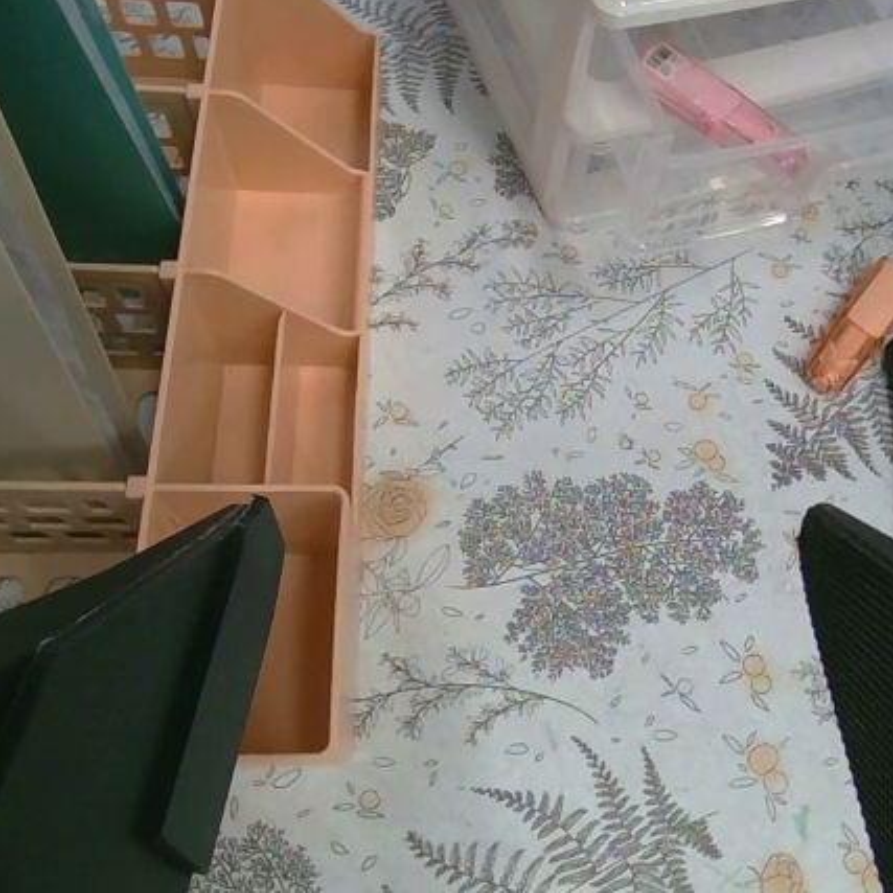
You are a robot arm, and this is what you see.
<question>Would nudging the orange highlighter seen at column 885, row 295 rightward in the camera's view give it more room from the pink highlighter seen at column 695, row 93?</question>
<answer>yes</answer>
<question>If the arm must grab whichever item is horizontally nearer the left edge of the image, which does it take, the orange highlighter seen at column 885, row 295 or the pink highlighter seen at column 695, row 93?</question>
<answer>the pink highlighter</answer>
<question>Working up from the photo's lower edge, would the pink highlighter seen at column 695, row 93 be met sooner than the orange highlighter seen at column 885, row 295?</question>
<answer>no</answer>
